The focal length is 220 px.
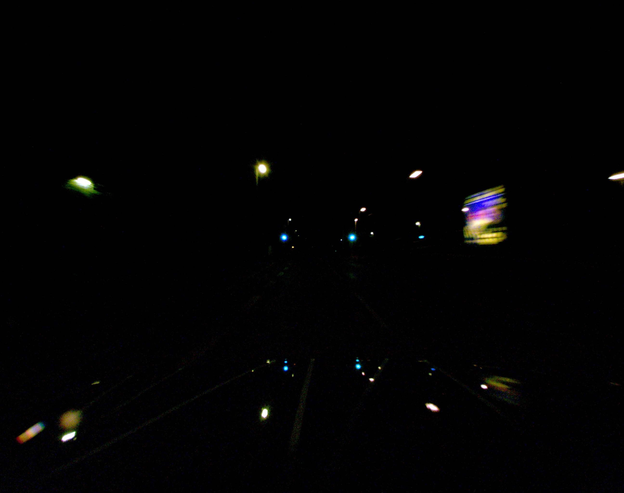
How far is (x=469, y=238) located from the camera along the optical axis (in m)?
6.84

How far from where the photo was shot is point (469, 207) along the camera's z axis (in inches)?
267

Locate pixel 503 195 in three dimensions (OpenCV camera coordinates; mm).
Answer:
(4823, -1363, 5559)

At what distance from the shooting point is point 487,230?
611 centimetres

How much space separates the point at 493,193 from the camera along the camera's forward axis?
5.90m

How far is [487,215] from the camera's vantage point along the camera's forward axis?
6086mm

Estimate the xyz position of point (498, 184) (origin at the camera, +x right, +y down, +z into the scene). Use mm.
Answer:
(4816, -1661, 5699)

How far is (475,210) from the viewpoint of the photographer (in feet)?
21.4

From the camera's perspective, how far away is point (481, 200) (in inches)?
249

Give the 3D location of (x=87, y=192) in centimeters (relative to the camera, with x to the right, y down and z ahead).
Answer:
(-1696, -425, 1644)

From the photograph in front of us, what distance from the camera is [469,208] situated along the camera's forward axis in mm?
6830

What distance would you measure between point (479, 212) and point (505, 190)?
3.21ft

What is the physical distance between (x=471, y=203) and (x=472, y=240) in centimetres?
113

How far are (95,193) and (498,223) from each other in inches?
977

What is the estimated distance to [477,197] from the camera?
648 centimetres
